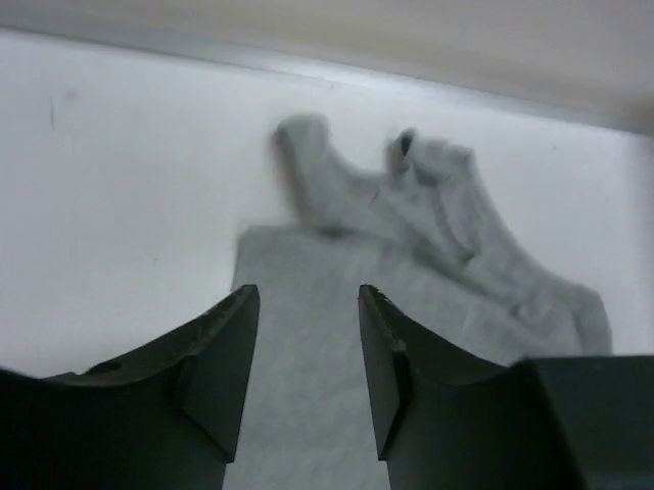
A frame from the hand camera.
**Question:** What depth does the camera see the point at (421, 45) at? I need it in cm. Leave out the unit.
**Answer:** 35.4

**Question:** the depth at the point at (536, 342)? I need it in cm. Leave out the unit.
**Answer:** 36.6

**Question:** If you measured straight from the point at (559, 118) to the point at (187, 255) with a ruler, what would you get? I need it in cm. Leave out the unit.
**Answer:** 41.5

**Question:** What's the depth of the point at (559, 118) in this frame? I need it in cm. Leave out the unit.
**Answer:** 43.4

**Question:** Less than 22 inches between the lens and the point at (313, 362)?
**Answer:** Yes.

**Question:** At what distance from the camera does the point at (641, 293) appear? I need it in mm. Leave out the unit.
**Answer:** 412

